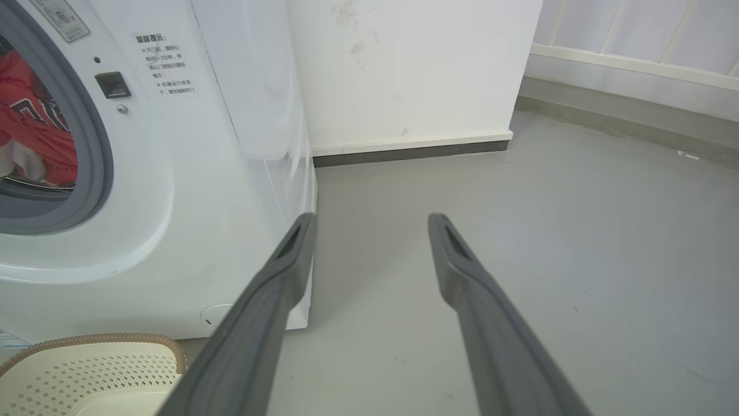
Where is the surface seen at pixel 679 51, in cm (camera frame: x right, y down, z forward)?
(122.5, -59.8, 104.4)

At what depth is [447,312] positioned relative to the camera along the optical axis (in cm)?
58.0

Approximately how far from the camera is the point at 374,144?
0.962 meters

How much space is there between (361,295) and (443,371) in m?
0.217

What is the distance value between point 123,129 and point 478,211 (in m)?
0.767

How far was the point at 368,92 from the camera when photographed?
857 millimetres

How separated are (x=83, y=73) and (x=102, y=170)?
109 millimetres

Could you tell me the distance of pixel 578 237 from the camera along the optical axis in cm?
70.6

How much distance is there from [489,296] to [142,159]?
36.6 centimetres

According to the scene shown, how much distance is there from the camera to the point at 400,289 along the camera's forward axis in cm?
62.9

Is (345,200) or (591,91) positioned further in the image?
(591,91)

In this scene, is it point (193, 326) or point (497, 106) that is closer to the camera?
point (193, 326)

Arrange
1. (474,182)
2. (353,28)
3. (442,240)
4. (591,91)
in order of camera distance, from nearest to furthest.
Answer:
(442,240)
(353,28)
(474,182)
(591,91)

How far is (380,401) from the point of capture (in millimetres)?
469

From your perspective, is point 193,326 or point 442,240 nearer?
point 442,240

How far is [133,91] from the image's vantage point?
25.9 centimetres

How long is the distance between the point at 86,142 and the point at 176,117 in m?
0.118

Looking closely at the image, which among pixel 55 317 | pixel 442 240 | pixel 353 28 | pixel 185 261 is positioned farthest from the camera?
pixel 353 28

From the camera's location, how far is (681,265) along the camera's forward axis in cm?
62.2

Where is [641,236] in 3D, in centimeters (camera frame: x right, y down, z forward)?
(69.1, 8.4, 69.4)

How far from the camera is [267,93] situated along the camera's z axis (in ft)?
1.369

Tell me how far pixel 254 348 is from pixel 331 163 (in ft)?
3.155

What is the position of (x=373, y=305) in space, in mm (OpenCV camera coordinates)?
(12, 215, 604)
